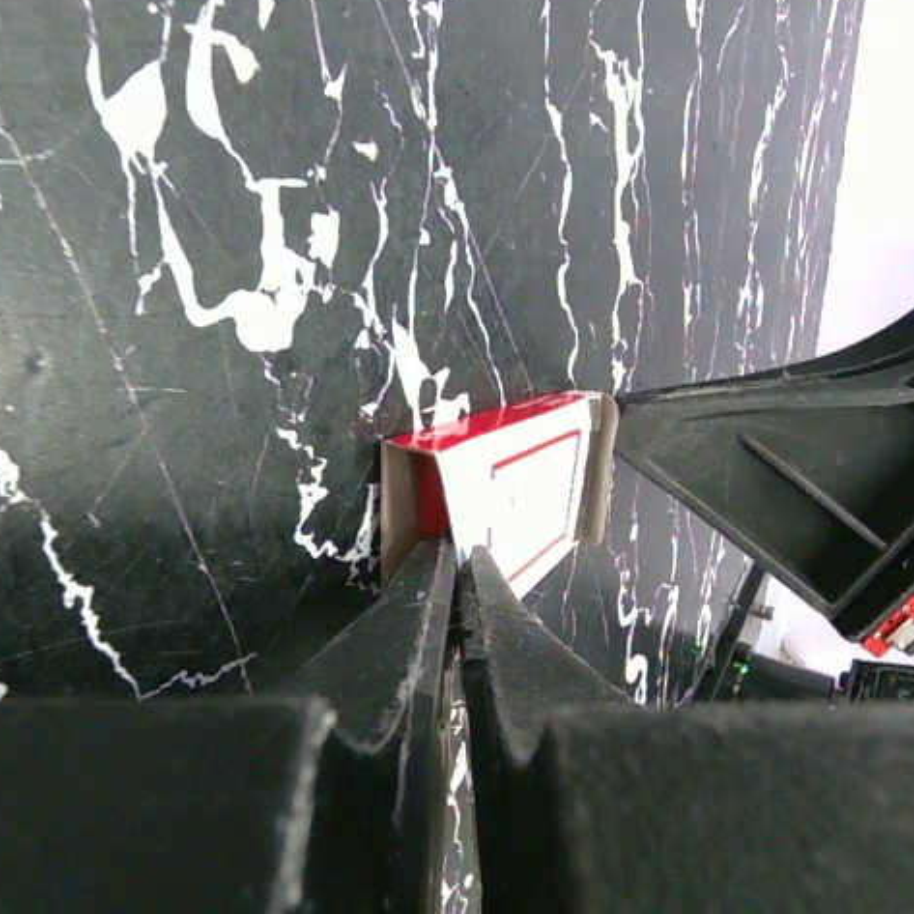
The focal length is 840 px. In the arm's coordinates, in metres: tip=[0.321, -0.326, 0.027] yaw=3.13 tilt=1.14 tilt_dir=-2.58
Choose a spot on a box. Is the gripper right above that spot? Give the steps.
Box: at (495, 480)
Where the gripper would land: (404, 544)
Offset right in the picture ≈ 0.013 m
Offset up in the picture ≈ 0.011 m
Picture right, in the arm's axes = (cos(yaw), sin(yaw)) = (cos(3.13), sin(3.13)) = (-1.000, 0.012)
Picture up, in the arm's axes = (-sin(yaw), cos(yaw)) = (-0.012, -1.000)
Move = offset right · picture right + offset up · picture up = 0.013 · (-1.000, 0.012) + 0.011 · (-0.012, -1.000) = (-0.013, -0.011) m
New position = tip + move = (0.321, -0.326) + (-0.013, -0.011) = (0.308, -0.337) m
Length of the move = √((-0.013)² + (-0.011)²) = 0.017 m
Lined up (within 0.02 m)? 0.017 < 0.02, so yes
